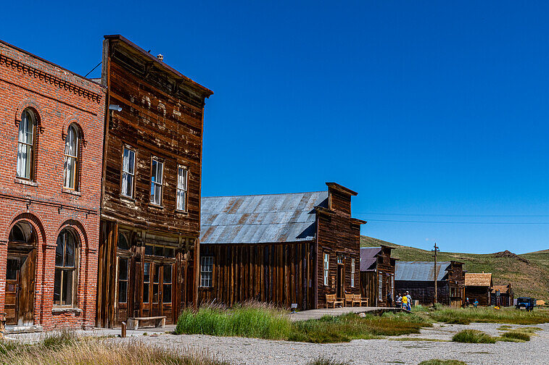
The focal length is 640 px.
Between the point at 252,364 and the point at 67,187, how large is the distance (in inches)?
384

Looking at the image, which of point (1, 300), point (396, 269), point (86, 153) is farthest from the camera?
point (396, 269)

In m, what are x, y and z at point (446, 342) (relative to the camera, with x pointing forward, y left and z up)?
(21.78, -5.82, -5.42)

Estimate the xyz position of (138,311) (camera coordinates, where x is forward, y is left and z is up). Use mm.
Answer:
(23141, 4911, -4690)

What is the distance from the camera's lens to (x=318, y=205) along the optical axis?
3824cm

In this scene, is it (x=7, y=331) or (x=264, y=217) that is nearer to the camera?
(x=7, y=331)

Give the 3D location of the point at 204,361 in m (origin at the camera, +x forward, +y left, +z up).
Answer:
(10.76, 1.18, -3.02)

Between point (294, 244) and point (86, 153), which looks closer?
point (86, 153)

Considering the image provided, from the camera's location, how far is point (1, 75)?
1783 cm

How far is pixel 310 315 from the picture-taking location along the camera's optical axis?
30804 mm

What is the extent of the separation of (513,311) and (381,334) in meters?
35.6

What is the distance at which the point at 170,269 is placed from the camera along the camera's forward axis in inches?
1008

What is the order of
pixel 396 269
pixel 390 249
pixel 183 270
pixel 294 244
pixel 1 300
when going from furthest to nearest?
pixel 396 269 > pixel 390 249 > pixel 294 244 > pixel 183 270 > pixel 1 300

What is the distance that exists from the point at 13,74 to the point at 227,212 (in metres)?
23.1

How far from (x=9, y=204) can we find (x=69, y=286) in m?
3.85

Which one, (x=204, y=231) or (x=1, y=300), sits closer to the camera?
(x=1, y=300)

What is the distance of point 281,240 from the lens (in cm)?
3574

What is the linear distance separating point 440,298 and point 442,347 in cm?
4673

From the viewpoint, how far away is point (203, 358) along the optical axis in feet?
36.8

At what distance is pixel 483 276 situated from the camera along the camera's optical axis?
74709mm

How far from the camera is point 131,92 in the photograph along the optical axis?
22.8m

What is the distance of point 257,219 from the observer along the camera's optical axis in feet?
127

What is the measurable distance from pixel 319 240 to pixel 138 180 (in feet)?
49.2
